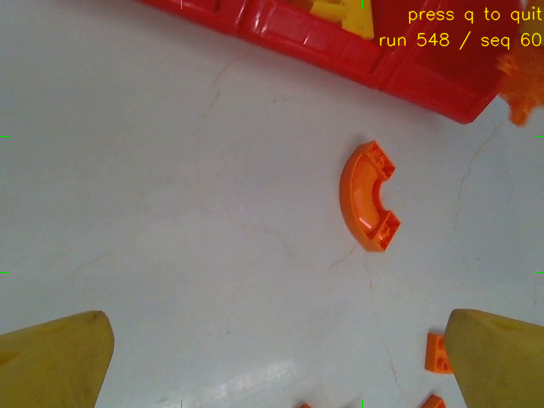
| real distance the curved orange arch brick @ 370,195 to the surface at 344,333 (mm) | 108 |
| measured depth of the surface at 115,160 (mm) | 189 |
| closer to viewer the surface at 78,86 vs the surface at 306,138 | surface at 78,86 |
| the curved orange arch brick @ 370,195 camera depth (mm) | 266 |
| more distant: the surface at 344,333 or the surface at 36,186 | surface at 344,333 |
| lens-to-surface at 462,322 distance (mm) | 86 |
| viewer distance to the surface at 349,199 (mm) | 257 |
